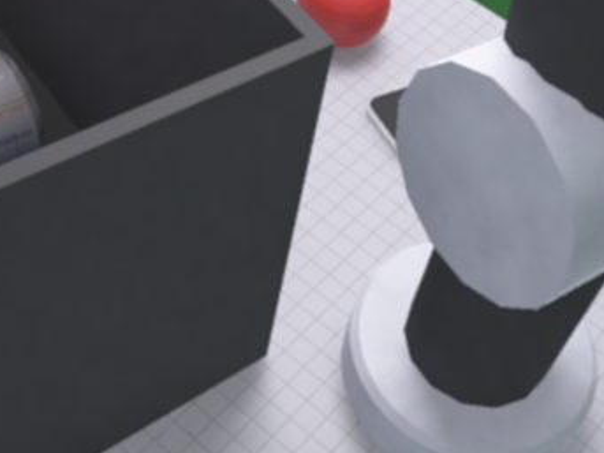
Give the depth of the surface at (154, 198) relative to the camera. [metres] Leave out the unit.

0.370

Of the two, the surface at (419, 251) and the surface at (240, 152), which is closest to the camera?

surface at (240, 152)

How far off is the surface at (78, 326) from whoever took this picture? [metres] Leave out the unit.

0.402

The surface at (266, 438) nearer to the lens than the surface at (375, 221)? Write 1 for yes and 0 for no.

1

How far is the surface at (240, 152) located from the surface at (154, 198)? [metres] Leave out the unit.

0.036

